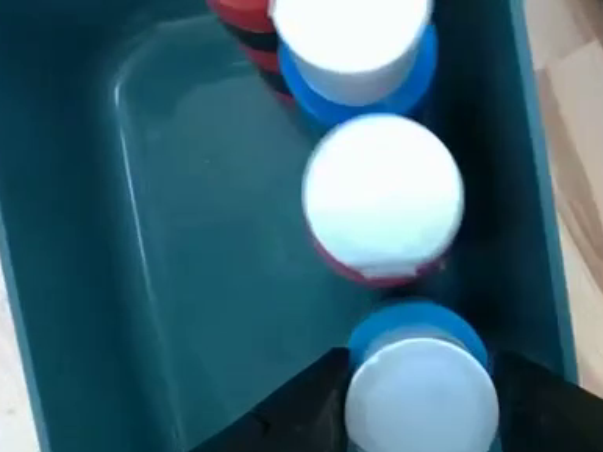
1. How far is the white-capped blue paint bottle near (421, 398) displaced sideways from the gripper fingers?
left by 0.3 centimetres
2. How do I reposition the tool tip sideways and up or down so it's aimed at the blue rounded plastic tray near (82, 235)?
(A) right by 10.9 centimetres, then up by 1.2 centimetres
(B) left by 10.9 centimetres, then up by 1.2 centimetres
B
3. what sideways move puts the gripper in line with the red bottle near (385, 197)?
left by 0.9 centimetres
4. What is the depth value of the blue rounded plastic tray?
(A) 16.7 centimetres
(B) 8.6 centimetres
A
